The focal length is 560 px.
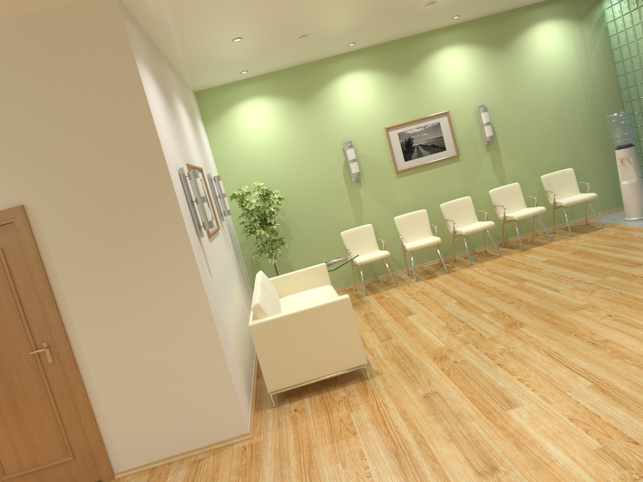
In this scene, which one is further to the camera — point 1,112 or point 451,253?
point 451,253

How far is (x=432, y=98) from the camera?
821 centimetres

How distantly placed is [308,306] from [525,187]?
17.0 feet

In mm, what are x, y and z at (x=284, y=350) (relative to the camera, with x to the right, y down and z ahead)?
(-305, 909, 4621)

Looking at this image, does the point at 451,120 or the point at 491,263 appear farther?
the point at 451,120

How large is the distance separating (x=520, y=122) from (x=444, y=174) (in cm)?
139

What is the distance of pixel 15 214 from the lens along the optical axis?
389cm

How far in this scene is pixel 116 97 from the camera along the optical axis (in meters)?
3.90

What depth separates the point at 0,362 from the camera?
4.01m

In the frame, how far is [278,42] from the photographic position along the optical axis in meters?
6.43

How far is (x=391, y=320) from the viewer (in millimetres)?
6217

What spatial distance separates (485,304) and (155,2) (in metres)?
4.21

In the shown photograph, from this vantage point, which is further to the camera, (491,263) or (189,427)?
(491,263)

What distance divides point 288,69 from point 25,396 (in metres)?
5.58

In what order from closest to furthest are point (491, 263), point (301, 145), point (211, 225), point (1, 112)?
1. point (1, 112)
2. point (211, 225)
3. point (491, 263)
4. point (301, 145)

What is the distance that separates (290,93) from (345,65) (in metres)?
0.90

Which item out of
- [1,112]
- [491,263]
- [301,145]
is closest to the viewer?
[1,112]

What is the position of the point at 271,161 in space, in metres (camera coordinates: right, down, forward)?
(-0.73, -1.15, 8.09)

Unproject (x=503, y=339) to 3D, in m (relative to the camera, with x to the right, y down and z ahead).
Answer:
(1.57, 0.85, 4.80)

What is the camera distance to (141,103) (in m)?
3.92

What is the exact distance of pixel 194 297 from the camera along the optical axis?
4085 mm

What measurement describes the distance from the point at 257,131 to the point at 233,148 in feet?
1.38

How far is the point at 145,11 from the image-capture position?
171 inches
